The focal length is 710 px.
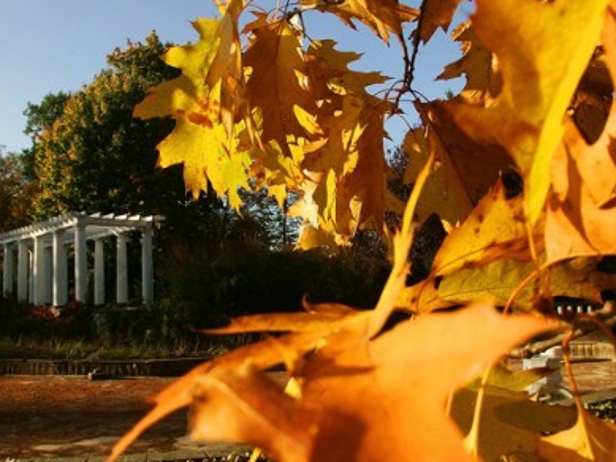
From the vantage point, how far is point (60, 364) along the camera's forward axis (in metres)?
11.8

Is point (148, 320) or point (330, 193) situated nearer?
point (330, 193)

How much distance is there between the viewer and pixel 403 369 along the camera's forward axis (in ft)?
1.13

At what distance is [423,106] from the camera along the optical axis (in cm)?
125

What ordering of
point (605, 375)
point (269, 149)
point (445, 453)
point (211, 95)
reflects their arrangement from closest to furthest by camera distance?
1. point (445, 453)
2. point (211, 95)
3. point (269, 149)
4. point (605, 375)

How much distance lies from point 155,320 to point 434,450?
14707 millimetres

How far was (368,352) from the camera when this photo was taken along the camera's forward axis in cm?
37

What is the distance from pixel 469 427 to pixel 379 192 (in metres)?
0.82

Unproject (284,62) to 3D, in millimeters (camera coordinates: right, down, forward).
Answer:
(-55, -384, 1611)

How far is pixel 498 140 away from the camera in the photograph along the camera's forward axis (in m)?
0.46

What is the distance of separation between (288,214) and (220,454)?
3.26m

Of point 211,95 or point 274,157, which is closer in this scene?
point 211,95

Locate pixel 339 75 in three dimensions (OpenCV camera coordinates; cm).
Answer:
(8, -39, 176)

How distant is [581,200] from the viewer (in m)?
0.46

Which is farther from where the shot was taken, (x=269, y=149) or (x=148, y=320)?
(x=148, y=320)

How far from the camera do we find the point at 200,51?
1608 millimetres

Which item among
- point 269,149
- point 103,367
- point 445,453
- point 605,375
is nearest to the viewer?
point 445,453

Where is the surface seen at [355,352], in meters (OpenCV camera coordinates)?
(0.02, 0.06, 0.37)

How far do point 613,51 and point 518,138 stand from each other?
72mm

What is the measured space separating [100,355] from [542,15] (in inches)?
510

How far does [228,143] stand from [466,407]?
1027 millimetres

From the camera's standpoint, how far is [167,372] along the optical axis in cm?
1197

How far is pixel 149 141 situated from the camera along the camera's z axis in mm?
24903
